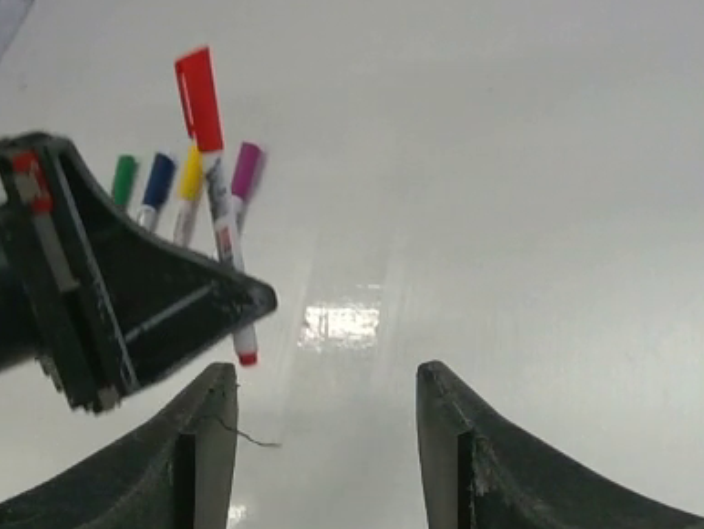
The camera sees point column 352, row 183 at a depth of 44.6cm.
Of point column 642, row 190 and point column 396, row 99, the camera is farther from point column 396, row 99.
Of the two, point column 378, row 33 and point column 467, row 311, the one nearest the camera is point column 467, row 311.
